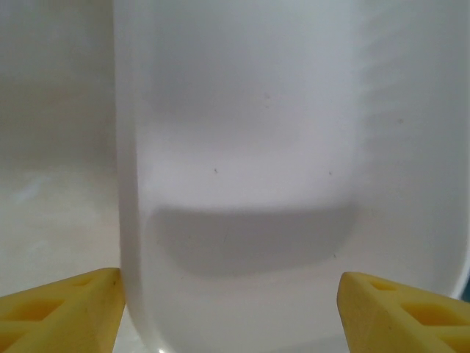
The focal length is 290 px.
The hand-frame displacement from the fingertips to the white tray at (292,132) is 37 mm to the right, 19 mm up and 106 mm forward.
